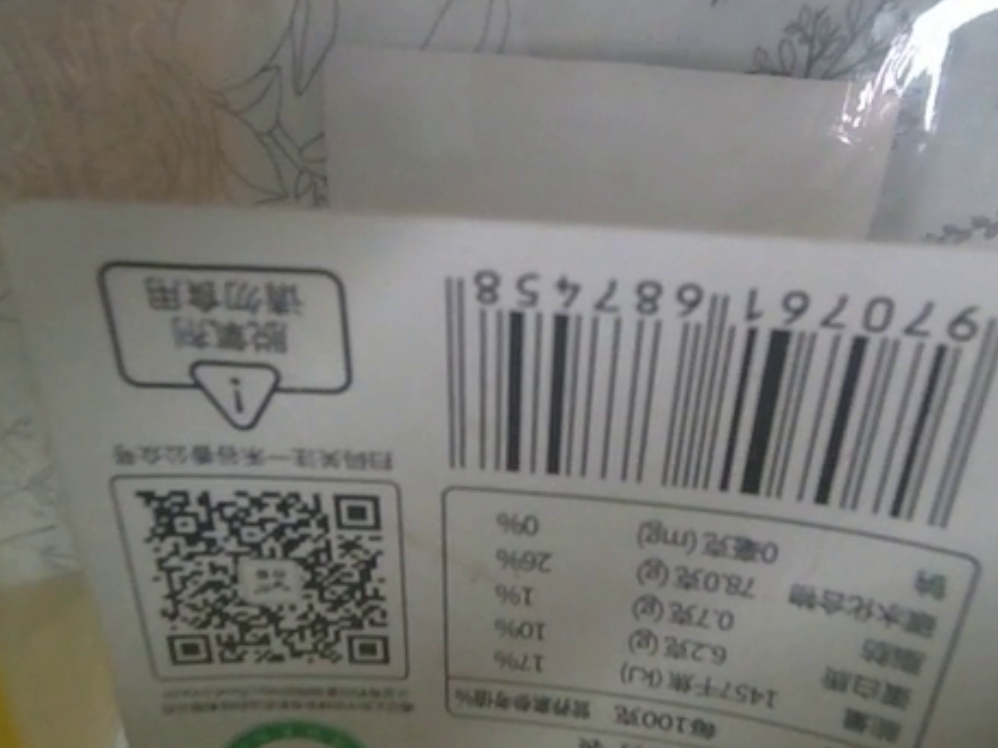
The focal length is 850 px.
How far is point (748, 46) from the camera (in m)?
0.090
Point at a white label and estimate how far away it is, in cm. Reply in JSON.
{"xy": [598, 169], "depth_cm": 9.4}
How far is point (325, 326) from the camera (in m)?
0.056
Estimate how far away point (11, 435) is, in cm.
12.0
